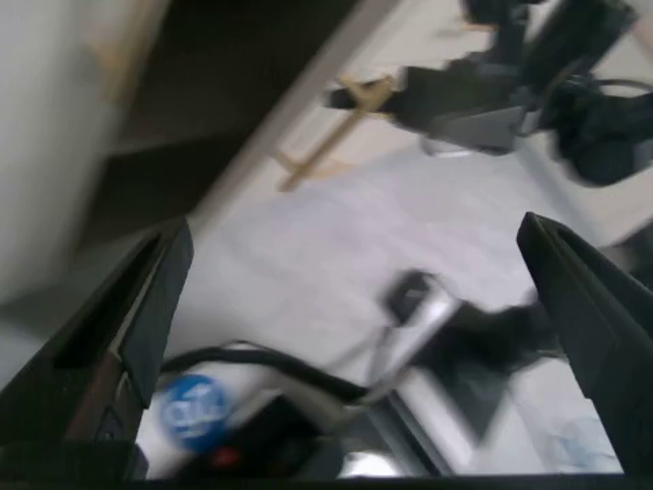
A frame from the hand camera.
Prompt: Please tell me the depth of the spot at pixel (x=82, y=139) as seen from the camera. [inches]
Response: 16.6 inches

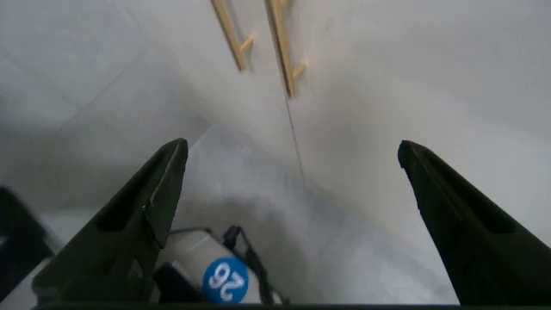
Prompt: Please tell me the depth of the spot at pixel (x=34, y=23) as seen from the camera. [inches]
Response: 19.4 inches

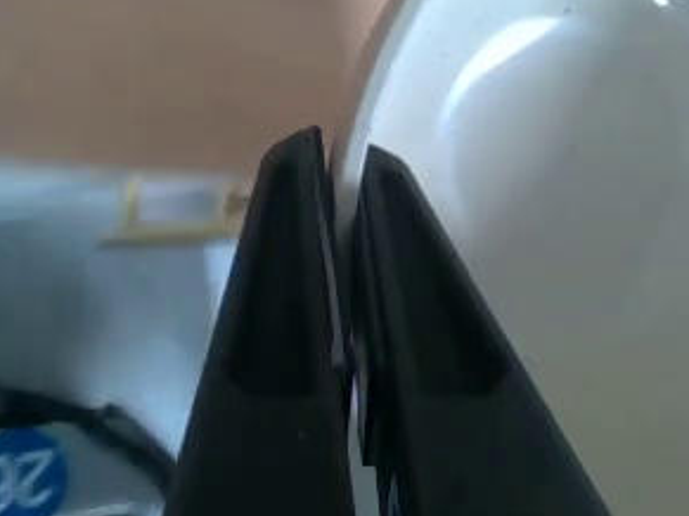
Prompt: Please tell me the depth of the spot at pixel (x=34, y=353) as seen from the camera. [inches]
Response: 36.5 inches

